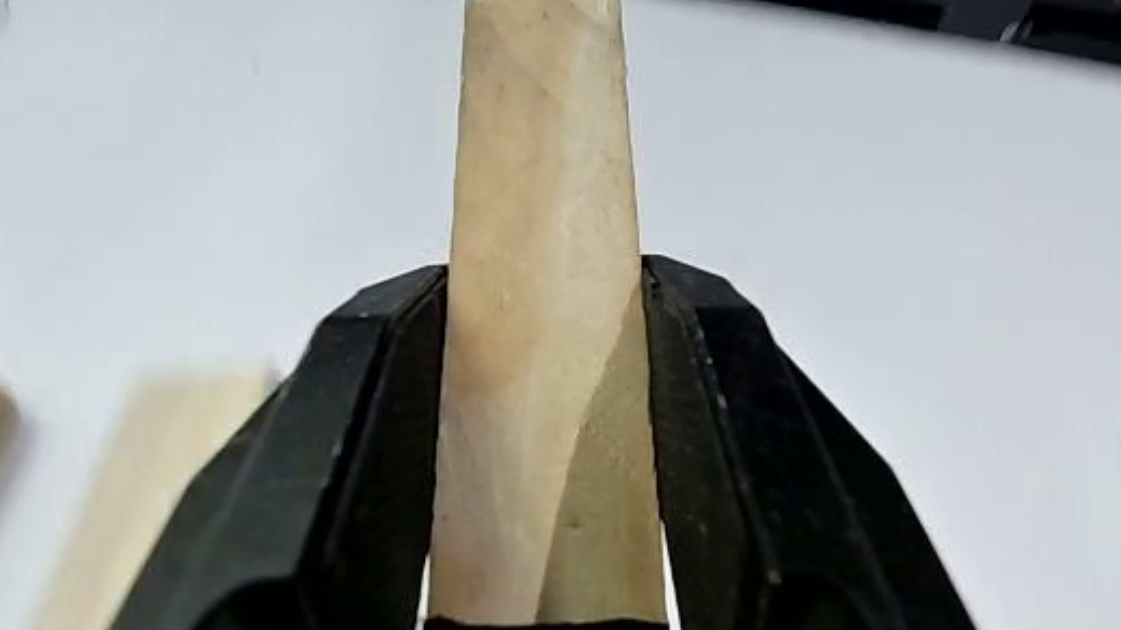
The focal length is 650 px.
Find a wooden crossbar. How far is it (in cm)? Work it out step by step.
Position in the image: (541, 128)
Edge pixels: (452, 242), (635, 231)
Size in the image = √((635 - 452)² + (242 - 231)²) = 183 px
True size ≈ 2.8 cm
Distance = focal length × true size / size in the image = 650 × 2.8 / 183 = 9.9 cm
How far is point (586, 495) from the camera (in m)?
0.082
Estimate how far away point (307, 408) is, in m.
0.066
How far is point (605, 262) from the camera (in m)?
0.097
